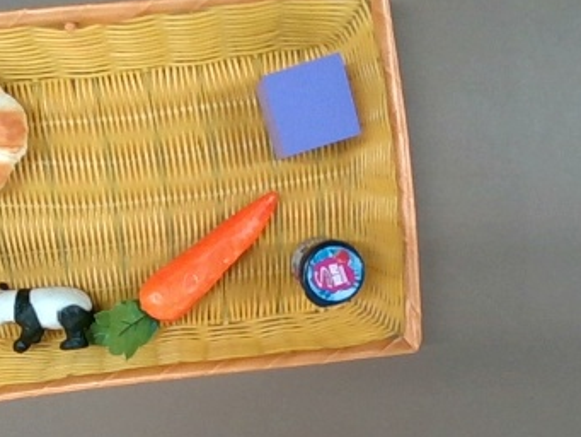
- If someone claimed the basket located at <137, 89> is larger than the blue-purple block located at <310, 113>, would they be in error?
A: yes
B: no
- B
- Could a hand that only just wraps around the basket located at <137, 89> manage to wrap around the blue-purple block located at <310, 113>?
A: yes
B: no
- A
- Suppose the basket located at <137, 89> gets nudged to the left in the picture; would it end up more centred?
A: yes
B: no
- B
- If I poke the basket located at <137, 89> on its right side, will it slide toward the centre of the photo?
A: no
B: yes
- A
